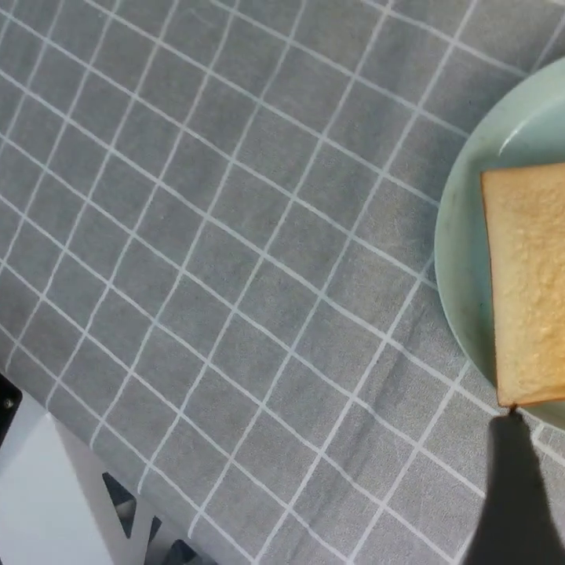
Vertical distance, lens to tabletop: 0.364 metres.
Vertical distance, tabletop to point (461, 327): 0.016 metres.
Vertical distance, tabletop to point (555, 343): 0.043 metres.
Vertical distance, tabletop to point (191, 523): 0.000 metres.
